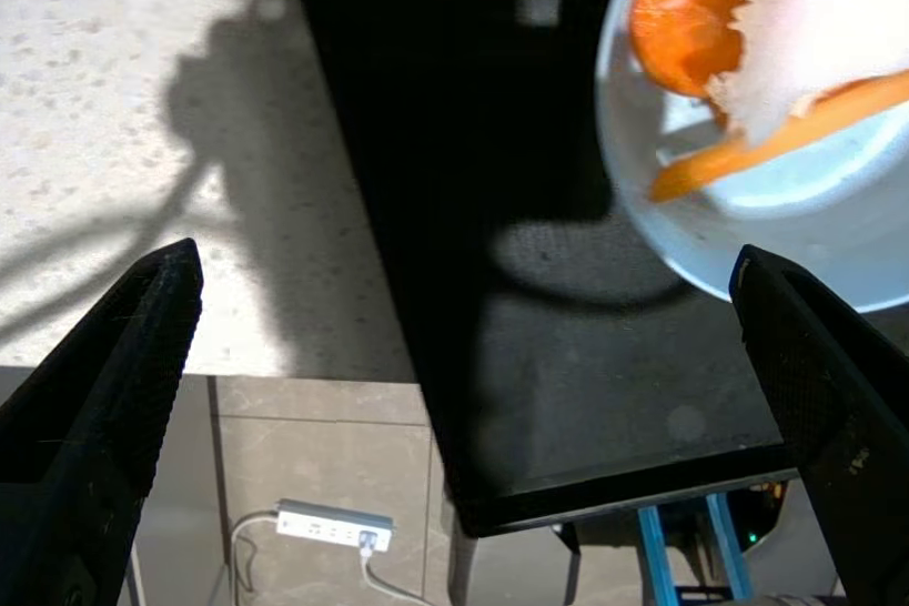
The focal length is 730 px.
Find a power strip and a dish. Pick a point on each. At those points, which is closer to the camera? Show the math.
Power strip: pixel (335, 525), depth ≈ 132.3 cm
Dish: pixel (902, 201), depth ≈ 19.7 cm
Comparison: 19.7 < 132.3
Closer to the camera: dish
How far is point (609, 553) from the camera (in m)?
1.374
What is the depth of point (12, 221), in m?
0.240
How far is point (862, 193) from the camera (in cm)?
20.5
